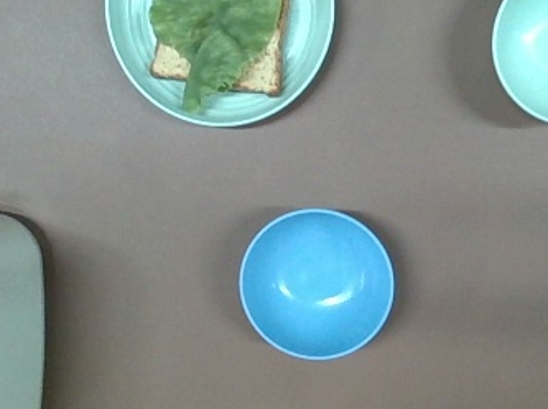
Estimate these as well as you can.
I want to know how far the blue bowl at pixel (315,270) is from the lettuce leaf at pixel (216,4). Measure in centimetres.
Straight line: 25.0 cm.
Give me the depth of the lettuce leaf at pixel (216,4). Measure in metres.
It's about 0.540 m away.
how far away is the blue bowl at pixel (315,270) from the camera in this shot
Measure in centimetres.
Roughly 59.7 cm from the viewpoint.
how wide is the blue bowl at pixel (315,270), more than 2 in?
yes
